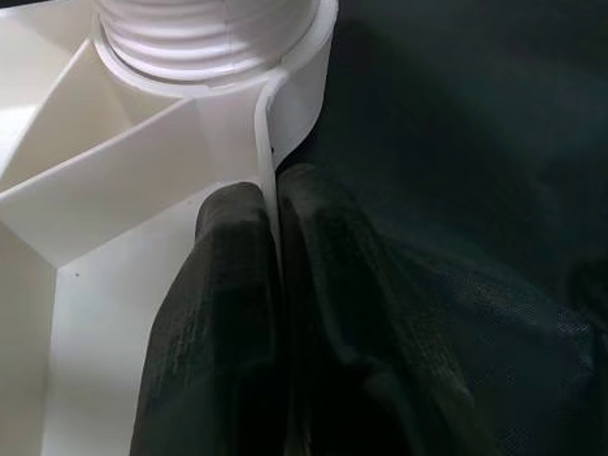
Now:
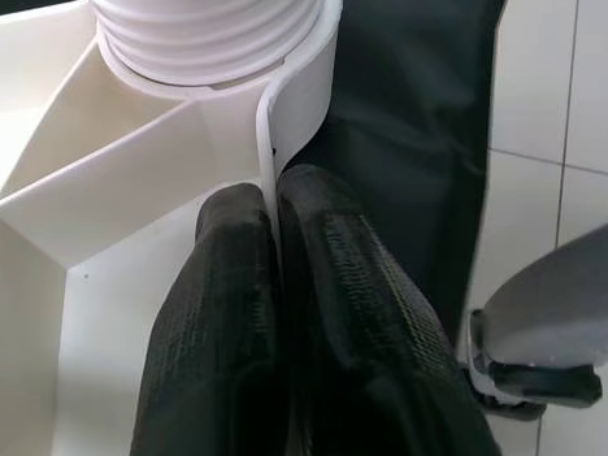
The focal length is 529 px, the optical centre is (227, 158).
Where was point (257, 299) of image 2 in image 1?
on the gripper
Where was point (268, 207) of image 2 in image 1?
on the gripper
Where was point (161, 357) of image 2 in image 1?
on the gripper
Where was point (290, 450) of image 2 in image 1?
on the gripper
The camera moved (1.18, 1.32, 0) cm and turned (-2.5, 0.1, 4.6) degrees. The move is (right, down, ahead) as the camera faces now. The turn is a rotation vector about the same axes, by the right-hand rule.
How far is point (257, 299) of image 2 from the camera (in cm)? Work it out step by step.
Match in image 1: it moves with the camera, so can't triangulate
Depth by eye ≈ 6.3 cm
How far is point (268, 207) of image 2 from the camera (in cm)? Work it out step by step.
Match in image 1: it moves with the camera, so can't triangulate
Depth by eye ≈ 8.9 cm
